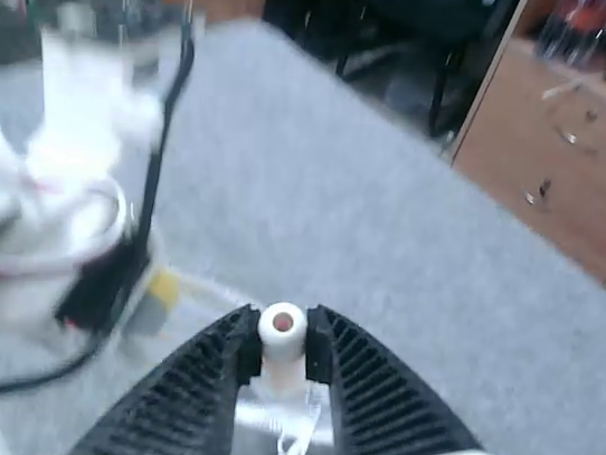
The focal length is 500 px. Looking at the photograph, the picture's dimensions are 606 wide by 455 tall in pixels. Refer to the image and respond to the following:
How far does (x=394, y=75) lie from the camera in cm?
204.8

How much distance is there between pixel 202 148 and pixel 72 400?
27.2cm

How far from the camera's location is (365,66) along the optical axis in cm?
206.8

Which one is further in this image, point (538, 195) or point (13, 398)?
point (538, 195)

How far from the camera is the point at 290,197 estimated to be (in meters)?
0.492

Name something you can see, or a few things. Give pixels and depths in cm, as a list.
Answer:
- white pen (281,360): 12.5 cm

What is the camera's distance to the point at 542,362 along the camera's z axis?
40.1 centimetres

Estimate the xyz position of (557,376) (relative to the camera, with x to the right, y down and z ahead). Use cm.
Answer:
(20.5, 12.0, 39.4)

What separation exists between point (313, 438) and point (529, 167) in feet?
3.731

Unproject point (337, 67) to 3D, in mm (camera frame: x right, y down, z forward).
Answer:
(139, -647, 2049)

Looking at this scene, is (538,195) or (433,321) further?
(538,195)

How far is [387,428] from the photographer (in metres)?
0.086

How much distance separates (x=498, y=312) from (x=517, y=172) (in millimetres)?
997

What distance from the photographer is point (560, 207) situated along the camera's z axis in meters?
1.258

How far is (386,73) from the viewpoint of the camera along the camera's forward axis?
2.054 metres

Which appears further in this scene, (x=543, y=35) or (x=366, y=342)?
(x=543, y=35)

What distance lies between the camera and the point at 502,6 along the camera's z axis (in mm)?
1690

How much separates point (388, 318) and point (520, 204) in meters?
1.078
